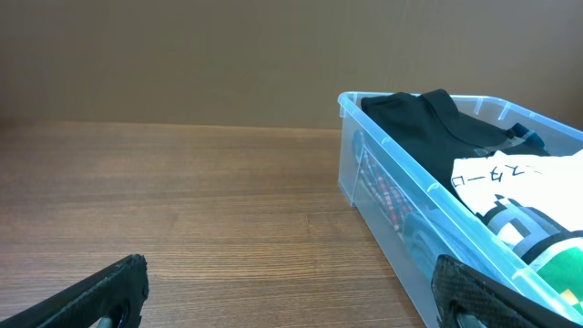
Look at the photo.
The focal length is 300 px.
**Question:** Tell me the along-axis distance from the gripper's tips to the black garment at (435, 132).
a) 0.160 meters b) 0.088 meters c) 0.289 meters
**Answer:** c) 0.289 meters

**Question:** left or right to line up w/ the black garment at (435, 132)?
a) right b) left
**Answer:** a) right

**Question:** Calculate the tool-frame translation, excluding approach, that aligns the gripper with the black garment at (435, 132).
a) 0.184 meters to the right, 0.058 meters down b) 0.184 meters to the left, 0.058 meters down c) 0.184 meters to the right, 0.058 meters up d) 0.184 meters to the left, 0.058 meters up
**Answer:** a) 0.184 meters to the right, 0.058 meters down

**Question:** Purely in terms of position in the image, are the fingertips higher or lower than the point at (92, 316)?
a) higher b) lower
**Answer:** a) higher

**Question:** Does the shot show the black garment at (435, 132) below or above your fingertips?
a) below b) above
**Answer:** b) above

